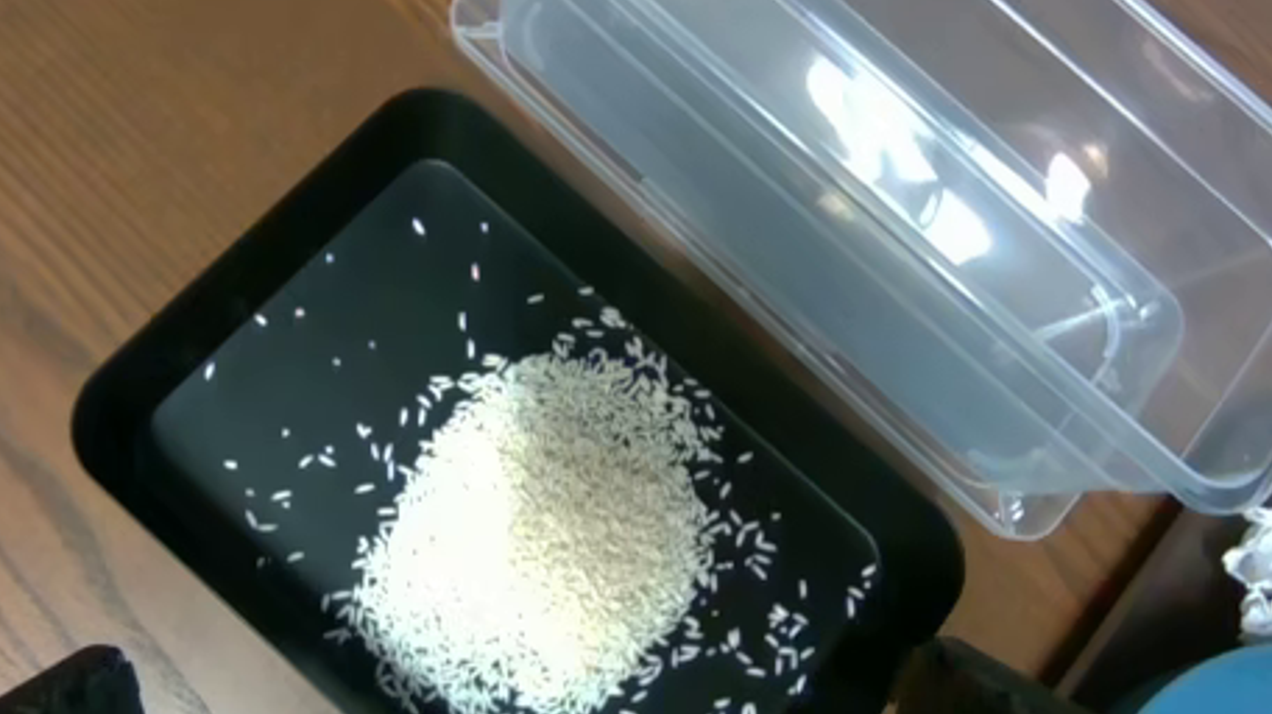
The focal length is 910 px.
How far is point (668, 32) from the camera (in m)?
0.28
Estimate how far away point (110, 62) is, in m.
0.37
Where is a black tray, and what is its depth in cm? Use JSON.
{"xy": [319, 372], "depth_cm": 34.4}
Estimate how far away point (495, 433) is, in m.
0.35
